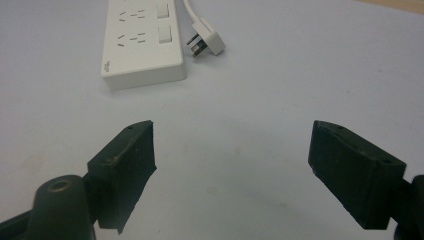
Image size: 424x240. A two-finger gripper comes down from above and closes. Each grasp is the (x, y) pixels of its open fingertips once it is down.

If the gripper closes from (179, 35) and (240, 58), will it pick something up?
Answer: Yes

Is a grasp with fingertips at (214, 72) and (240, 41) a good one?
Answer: No

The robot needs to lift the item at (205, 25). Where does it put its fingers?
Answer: [[192, 61], [219, 32]]

